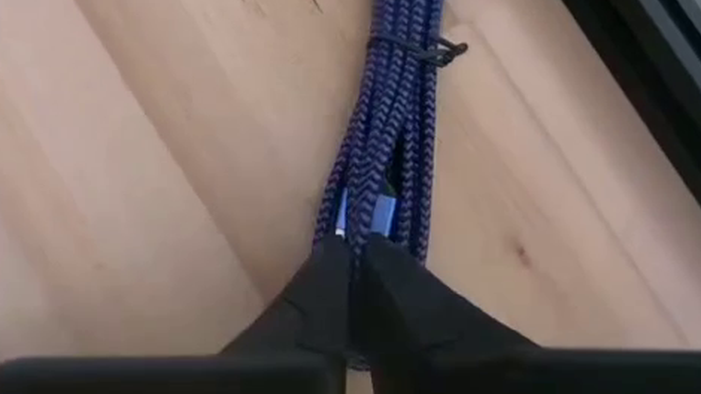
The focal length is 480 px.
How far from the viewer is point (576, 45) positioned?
15.6 centimetres

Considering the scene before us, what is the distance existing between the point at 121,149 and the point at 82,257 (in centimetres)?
2.5

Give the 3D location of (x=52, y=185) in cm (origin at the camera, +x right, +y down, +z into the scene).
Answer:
(-6.5, -0.2, 10.0)

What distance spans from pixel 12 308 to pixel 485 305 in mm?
110

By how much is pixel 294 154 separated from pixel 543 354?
86mm

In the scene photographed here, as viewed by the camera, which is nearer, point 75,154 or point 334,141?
point 75,154

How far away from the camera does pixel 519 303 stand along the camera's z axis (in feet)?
0.435

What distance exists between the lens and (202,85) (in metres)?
0.114

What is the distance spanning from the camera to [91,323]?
0.323ft

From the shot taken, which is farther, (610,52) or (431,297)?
(610,52)

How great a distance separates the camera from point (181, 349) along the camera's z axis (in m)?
0.103

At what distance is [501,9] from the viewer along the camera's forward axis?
149mm

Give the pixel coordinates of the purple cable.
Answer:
(394,124)

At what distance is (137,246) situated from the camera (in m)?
0.104

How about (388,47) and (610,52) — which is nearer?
(388,47)

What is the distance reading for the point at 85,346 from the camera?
0.320ft

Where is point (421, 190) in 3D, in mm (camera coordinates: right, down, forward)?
(17, -2, 123)
